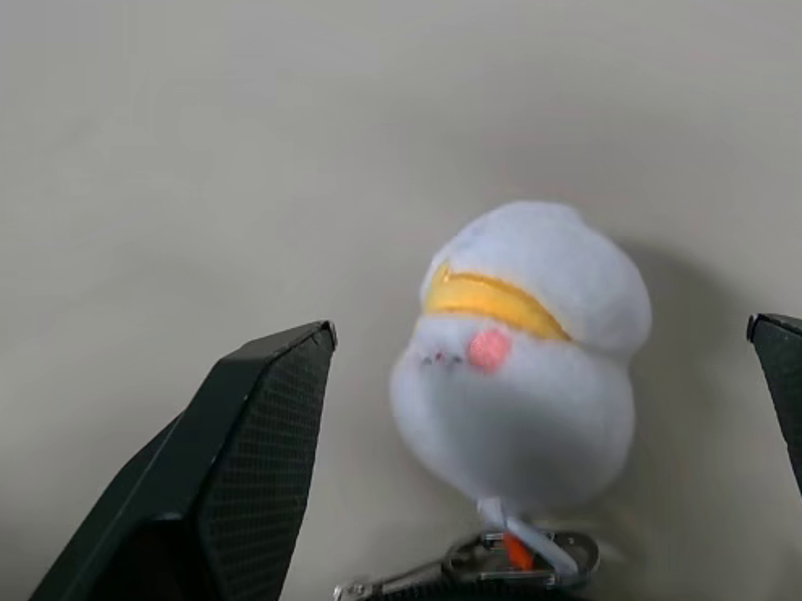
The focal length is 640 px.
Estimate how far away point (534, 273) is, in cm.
12.6
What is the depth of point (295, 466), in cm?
8.4
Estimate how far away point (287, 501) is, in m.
0.080
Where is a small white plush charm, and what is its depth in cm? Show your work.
Location: (510, 385)
Edge pixels: (444, 480), (612, 245)
Size in pixels = √((612 - 444)² + (480 - 245)²) = 289 px
True size ≈ 5.9 cm
Distance from the camera = focal length × true size / size in pixels = 640 × 5.9 / 289 = 13.1 cm
